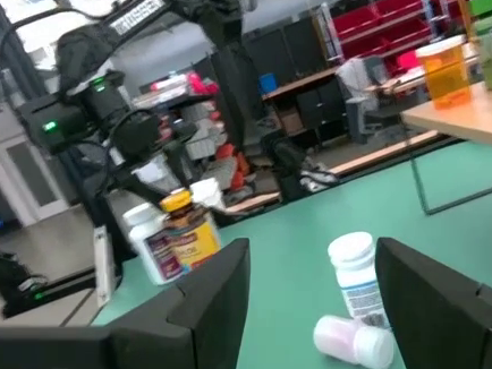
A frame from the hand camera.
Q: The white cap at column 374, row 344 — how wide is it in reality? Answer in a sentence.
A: It's about 0.033 m across.
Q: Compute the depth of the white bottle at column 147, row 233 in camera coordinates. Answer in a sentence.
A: The camera is 0.561 m from the white bottle at column 147, row 233.
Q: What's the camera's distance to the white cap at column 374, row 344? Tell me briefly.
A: Depth: 0.284 m.
